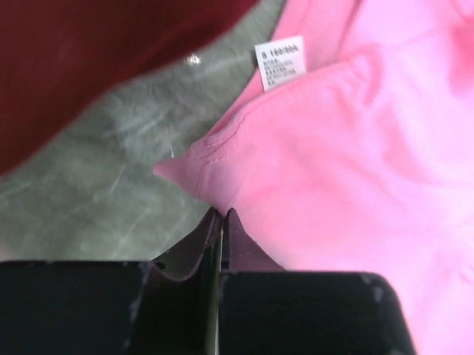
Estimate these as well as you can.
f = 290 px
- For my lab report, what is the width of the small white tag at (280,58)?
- 2.7 cm
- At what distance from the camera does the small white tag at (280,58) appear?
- 16.7 cm
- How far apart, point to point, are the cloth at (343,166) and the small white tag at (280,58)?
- 8.0 cm
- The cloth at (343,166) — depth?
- 19.1 cm
